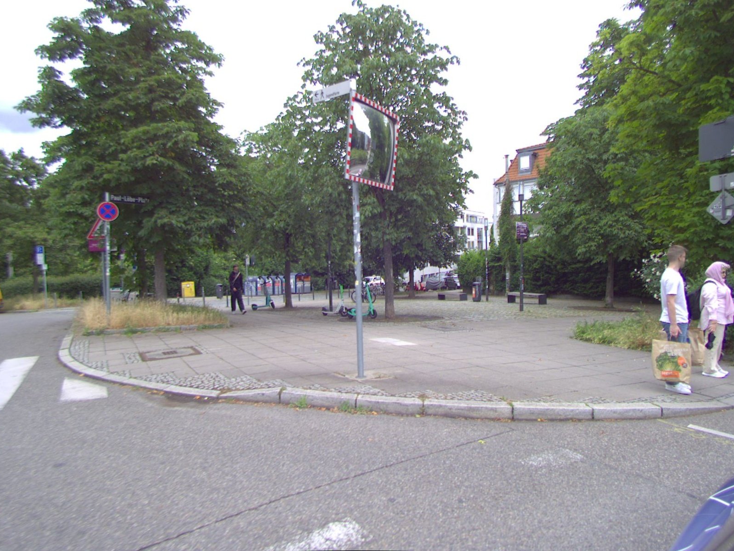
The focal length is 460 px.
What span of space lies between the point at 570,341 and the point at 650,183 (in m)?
4.35

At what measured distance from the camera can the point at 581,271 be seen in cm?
2716

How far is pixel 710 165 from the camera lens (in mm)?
9078

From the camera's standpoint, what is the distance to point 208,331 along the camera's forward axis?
10108 millimetres

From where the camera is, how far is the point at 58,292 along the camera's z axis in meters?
29.4

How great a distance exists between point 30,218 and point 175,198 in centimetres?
2485

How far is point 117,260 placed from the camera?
54.0ft

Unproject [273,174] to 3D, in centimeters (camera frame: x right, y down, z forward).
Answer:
(-268, -277, 1292)

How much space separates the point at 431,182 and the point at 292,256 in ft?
39.0

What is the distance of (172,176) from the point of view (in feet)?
32.9

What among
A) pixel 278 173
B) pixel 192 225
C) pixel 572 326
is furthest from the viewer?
pixel 278 173

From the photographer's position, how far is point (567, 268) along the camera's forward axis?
28321 millimetres

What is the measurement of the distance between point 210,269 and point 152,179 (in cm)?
3126

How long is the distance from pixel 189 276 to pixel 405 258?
19101 millimetres

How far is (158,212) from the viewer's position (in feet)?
33.0

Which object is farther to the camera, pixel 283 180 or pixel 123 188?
pixel 283 180

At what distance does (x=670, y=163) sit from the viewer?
9583 millimetres

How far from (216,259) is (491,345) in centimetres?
3722

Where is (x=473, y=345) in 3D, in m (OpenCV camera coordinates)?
(1.92, 1.21, 8.29)

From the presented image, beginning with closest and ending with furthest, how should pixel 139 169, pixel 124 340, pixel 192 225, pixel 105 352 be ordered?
pixel 105 352, pixel 124 340, pixel 192 225, pixel 139 169

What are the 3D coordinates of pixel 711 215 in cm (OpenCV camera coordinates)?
(630, -105, 845)

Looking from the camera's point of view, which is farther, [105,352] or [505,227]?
[505,227]

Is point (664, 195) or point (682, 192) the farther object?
point (682, 192)
